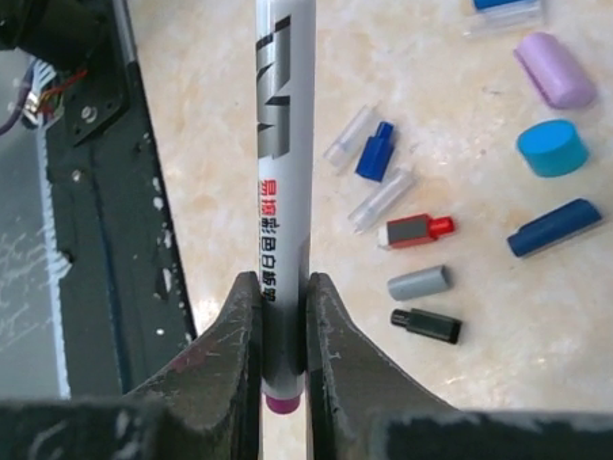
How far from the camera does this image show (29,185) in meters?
0.527

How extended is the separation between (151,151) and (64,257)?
0.363 ft

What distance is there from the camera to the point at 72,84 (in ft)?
1.707

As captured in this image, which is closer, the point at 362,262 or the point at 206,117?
the point at 362,262

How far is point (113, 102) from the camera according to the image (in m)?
0.482

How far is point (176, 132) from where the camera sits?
44.4cm

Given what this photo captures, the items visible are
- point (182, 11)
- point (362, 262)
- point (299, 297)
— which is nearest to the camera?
point (299, 297)

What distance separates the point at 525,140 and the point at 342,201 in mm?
116

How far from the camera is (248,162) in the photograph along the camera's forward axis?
1.297ft

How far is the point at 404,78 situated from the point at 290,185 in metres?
0.257

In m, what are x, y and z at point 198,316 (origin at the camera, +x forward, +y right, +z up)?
(0.386, -0.070, -0.056)

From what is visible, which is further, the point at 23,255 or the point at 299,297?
the point at 23,255

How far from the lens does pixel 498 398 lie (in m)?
0.273

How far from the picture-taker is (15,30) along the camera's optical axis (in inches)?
17.86

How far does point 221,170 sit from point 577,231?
23.3 cm

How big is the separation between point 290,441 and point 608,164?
0.216 m

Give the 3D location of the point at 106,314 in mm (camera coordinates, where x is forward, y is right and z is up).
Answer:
(425, -144, -60)

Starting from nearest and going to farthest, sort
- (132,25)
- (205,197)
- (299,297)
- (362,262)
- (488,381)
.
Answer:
(299,297)
(488,381)
(362,262)
(205,197)
(132,25)

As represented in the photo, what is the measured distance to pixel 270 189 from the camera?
10.9 cm

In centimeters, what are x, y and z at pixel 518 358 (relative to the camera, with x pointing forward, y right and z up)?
(27.2, 9.8, -5.9)

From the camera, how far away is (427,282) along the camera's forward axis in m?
0.296

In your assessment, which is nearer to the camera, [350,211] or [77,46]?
[350,211]

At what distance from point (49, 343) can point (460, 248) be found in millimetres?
325
